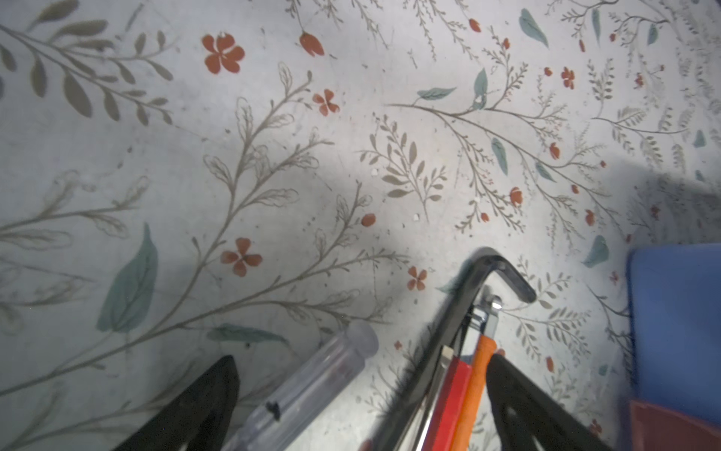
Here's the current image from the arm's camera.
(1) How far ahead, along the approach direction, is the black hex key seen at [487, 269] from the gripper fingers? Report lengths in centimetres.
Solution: roughly 5.2 centimetres
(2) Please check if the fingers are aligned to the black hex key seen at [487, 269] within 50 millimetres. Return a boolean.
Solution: false
